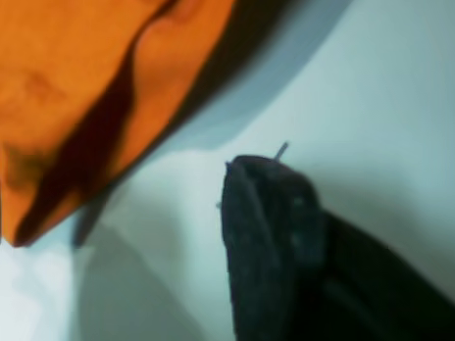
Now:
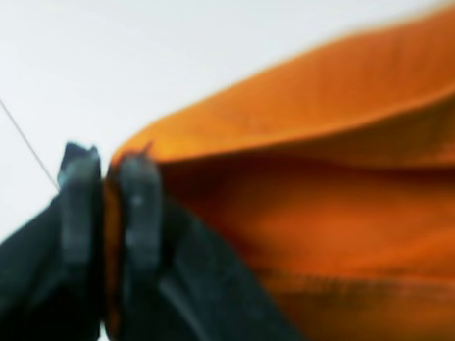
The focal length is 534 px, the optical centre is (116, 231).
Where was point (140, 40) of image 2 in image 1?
out of view
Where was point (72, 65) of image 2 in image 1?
out of view
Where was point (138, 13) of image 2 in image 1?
out of view
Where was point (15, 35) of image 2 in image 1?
out of view
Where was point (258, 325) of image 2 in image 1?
on the gripper
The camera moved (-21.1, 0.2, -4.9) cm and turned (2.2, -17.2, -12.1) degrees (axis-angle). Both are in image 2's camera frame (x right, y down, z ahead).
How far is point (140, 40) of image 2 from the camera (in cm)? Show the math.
Same point in image 1: out of view, so can't triangulate
Estimated depth ~ 34.7 cm
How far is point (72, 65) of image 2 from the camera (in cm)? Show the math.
Same point in image 1: out of view, so can't triangulate
Estimated depth ~ 36.4 cm
